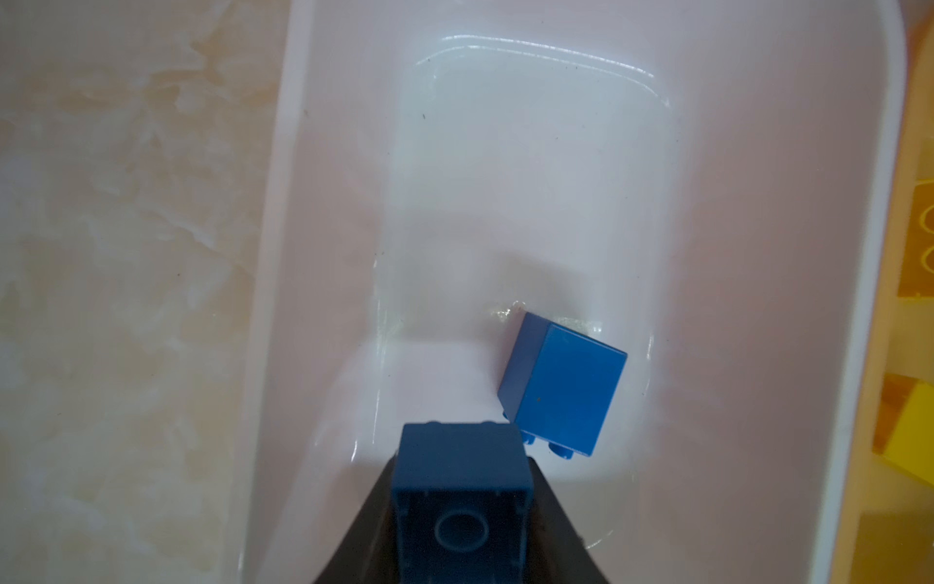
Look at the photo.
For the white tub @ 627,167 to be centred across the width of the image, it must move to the left.
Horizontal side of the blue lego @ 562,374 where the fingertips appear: left
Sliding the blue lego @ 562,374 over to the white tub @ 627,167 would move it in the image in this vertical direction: up.
